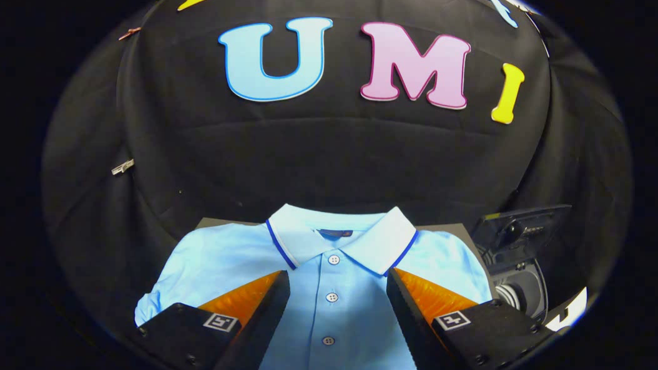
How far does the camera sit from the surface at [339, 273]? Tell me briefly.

15.9 cm, roughly.

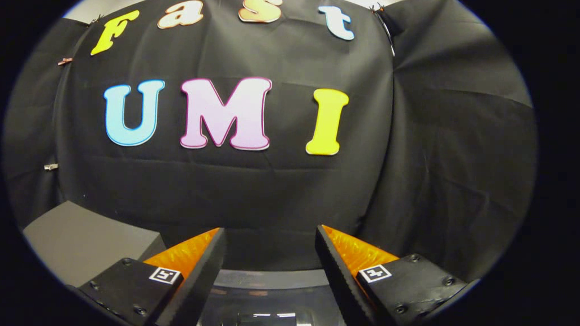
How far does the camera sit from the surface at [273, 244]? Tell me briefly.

85.8 cm, roughly.

